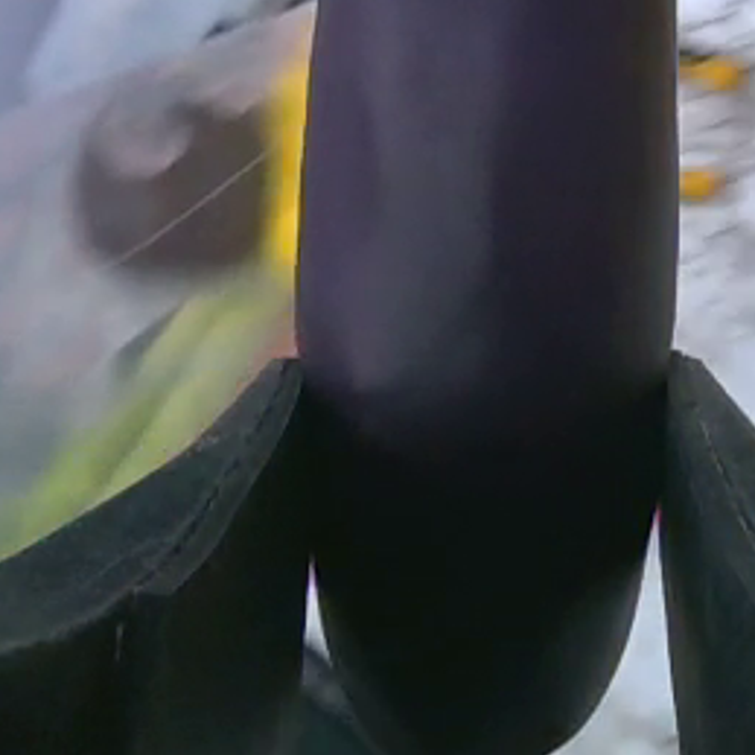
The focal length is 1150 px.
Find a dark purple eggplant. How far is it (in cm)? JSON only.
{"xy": [491, 109], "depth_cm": 11.9}
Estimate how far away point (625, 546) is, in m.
0.133
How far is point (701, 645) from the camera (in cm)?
8.3
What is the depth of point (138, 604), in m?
0.071
